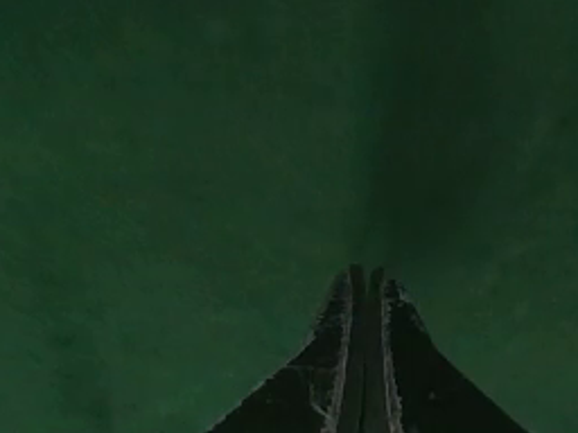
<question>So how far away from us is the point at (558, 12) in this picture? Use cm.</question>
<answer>13.9 cm</answer>
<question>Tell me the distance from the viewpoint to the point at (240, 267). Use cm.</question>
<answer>16.9 cm</answer>
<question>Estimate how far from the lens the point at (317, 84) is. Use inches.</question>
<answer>5.8 in</answer>
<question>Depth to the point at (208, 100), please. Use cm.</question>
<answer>15.0 cm</answer>
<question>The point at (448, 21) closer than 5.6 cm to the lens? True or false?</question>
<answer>false</answer>
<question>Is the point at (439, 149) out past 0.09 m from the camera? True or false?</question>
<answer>true</answer>
